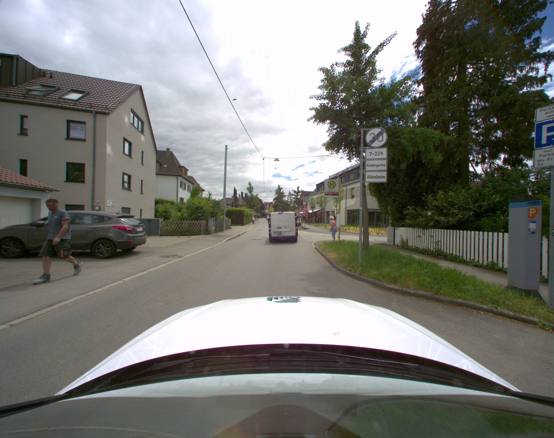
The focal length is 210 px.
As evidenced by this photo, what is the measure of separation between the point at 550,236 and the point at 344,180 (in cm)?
3485

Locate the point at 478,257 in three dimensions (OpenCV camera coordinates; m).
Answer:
(6.30, 1.27, 6.63)

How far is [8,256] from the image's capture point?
6876 mm

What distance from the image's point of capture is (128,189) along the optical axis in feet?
58.3

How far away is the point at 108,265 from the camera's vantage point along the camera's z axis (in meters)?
6.70

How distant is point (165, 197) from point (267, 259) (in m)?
33.1

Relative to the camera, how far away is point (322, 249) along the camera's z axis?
905 centimetres

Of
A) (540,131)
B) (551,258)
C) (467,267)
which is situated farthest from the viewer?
(467,267)

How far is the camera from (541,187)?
5.95m

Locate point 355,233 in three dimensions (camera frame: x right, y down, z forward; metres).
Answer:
(8.90, 1.87, 24.86)

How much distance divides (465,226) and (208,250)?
1089cm

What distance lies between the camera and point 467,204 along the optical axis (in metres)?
7.45

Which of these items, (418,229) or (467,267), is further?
(418,229)

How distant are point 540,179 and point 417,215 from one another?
3872 mm

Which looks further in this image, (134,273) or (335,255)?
(335,255)

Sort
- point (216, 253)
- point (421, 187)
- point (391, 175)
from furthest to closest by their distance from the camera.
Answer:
point (391, 175)
point (421, 187)
point (216, 253)

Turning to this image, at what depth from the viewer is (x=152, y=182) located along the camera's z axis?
22621 millimetres

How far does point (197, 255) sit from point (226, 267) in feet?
10.2

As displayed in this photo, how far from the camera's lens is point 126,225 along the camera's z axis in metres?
7.79

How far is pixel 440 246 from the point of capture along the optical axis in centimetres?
812

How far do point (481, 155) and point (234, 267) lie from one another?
1048 cm

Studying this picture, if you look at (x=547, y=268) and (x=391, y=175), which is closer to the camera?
(x=547, y=268)

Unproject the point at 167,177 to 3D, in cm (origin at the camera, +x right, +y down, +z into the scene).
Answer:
(-1890, -664, 3453)
